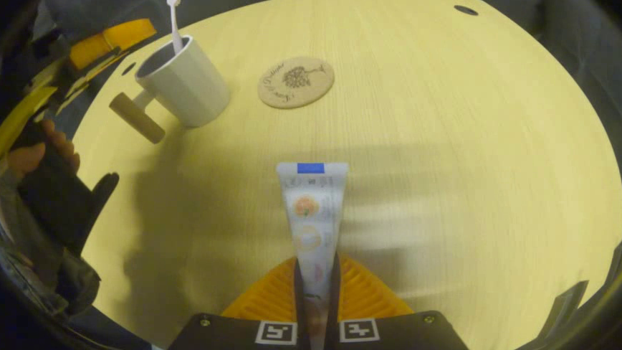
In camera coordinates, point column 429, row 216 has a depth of 16.9 cm.
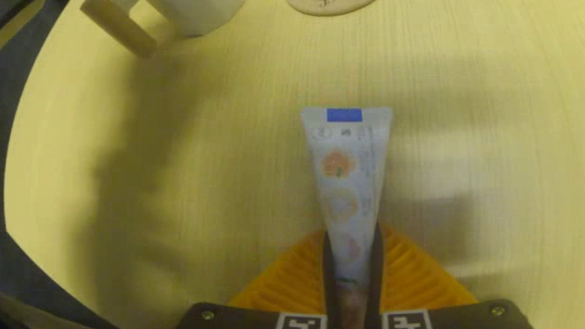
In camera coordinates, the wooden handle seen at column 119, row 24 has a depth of 17.5 cm.
